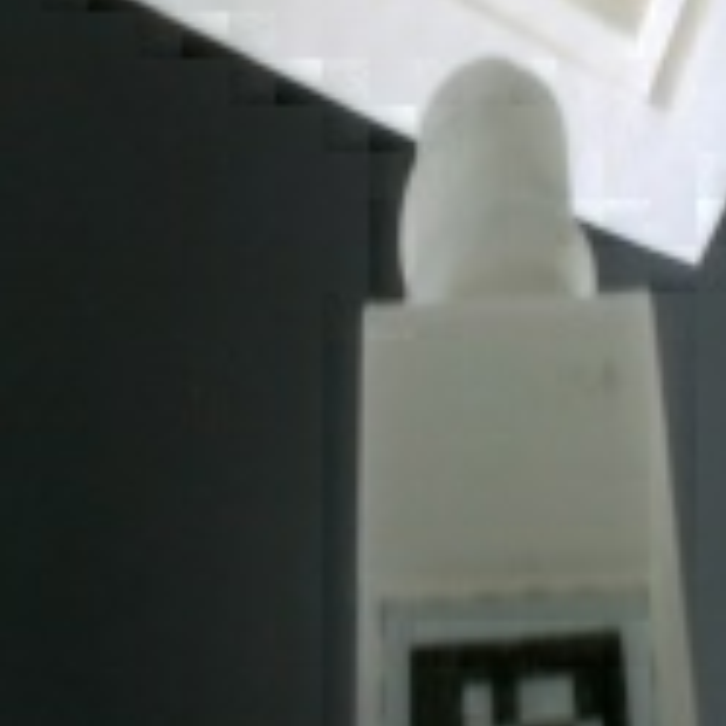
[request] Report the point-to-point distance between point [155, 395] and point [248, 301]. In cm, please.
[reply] 3.4 centimeters
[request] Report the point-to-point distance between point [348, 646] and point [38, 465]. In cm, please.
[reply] 10.1 centimeters
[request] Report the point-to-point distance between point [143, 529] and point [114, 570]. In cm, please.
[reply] 1.6 centimeters
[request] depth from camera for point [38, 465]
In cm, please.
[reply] 27.9 centimeters
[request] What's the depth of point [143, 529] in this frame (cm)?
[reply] 29.0 centimeters
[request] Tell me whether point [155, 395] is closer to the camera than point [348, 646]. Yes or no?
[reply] yes
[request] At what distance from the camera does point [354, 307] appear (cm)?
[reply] 25.2 centimeters
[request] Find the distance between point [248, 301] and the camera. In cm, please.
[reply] 25.2 centimeters
